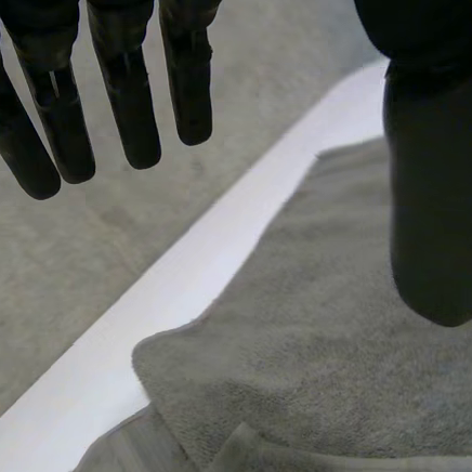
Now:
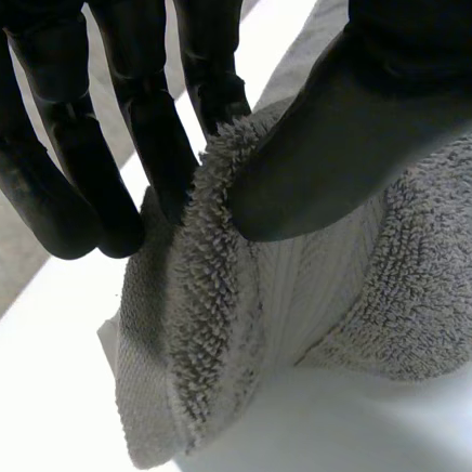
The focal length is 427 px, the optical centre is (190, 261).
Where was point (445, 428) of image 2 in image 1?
out of view
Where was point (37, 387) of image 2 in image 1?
out of view
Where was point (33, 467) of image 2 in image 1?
out of view
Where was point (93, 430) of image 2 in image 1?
out of view
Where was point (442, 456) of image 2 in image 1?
out of view
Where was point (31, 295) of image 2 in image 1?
out of view
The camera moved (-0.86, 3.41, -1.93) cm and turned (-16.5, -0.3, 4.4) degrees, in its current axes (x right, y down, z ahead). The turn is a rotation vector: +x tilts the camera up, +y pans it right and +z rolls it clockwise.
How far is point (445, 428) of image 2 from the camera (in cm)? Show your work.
In image 1: out of view, so can't triangulate
Estimated depth ≈ 23.4 cm
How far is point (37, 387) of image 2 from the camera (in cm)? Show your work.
In image 1: out of view, so can't triangulate
Estimated depth ≈ 50.5 cm
